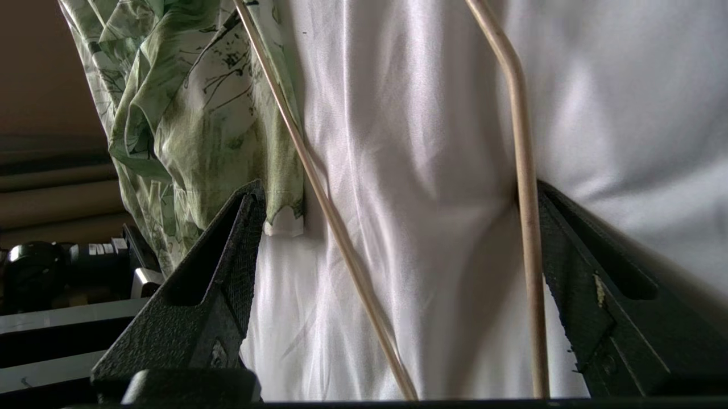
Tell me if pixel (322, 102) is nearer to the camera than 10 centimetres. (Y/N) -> N
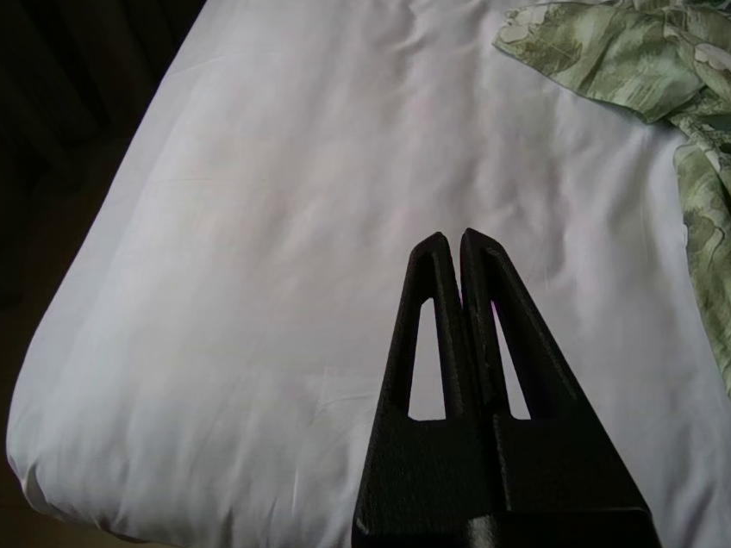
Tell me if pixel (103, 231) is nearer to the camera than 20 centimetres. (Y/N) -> N
